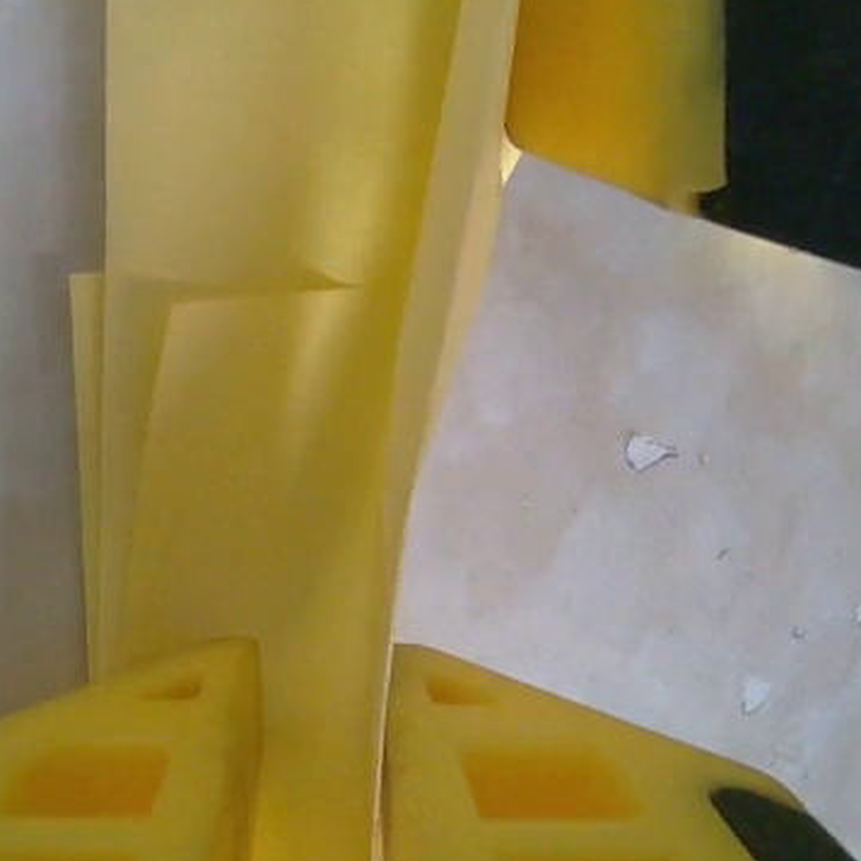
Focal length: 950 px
Prompt: The paper plane @ (280, 119): lateral and vertical shift needed to align the TCP? (in m) Round it.
Response: 0.00 to the left and 0.05 up

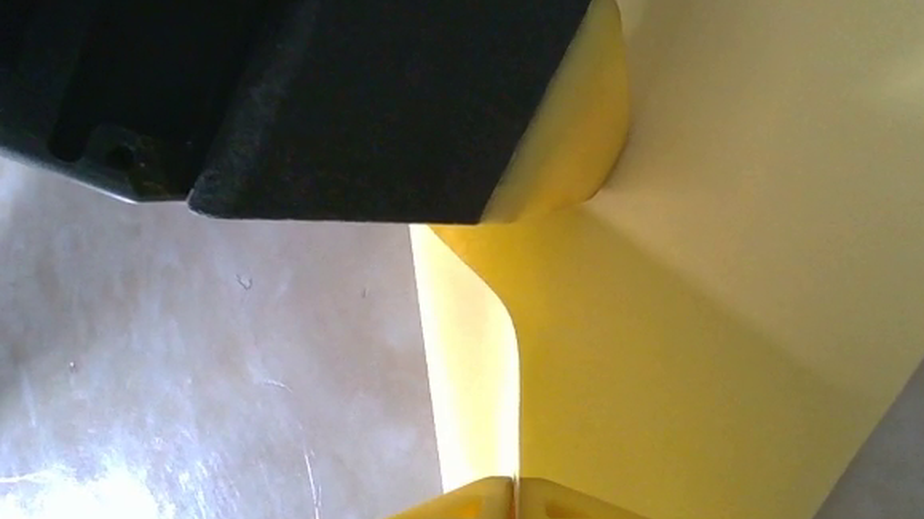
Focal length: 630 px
Prompt: The paper @ (768, 203): lateral and vertical shift needed to align the TCP? (in m) Round it.
Response: 0.04 to the right and 0.04 up

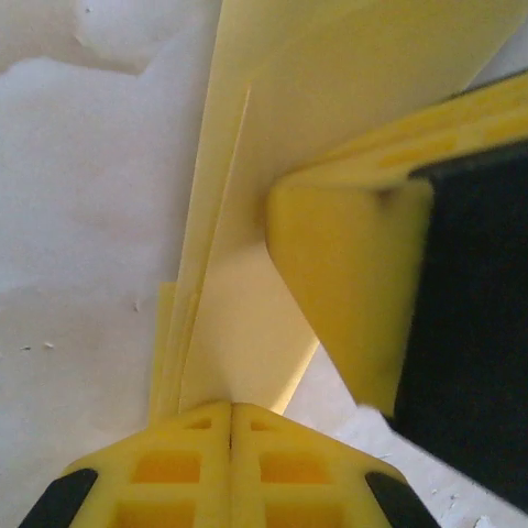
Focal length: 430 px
Prompt: The yellow paper @ (245, 319): lateral and vertical shift needed to align the TCP? (in m) Round it.
Response: 0.00 to the right and 0.02 up

